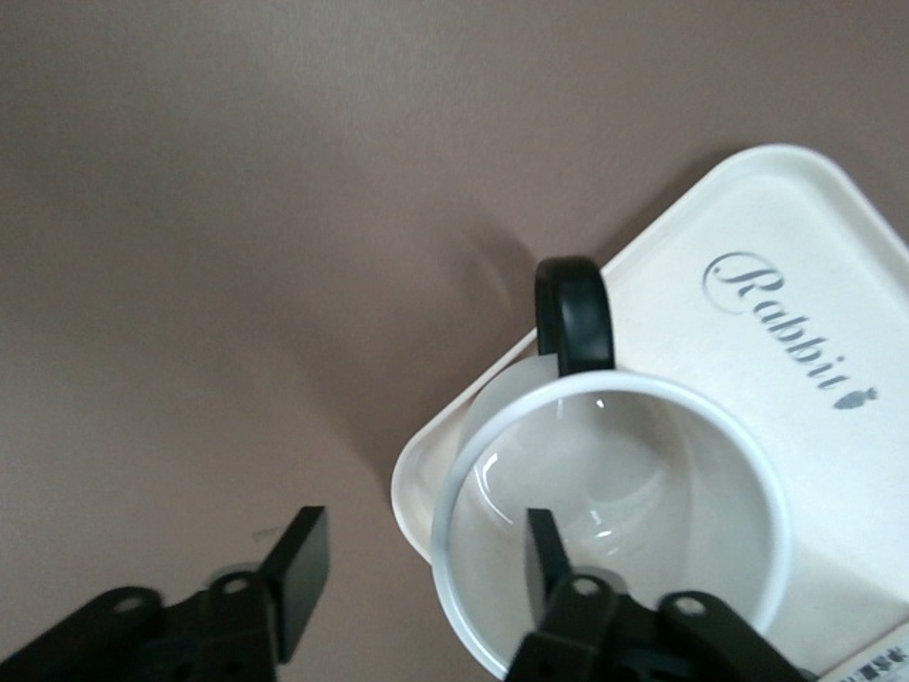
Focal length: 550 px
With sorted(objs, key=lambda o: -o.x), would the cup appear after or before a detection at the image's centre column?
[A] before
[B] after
A
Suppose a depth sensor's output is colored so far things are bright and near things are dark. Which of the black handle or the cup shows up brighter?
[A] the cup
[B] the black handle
A
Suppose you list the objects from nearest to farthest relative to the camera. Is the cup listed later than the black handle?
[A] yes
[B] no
A
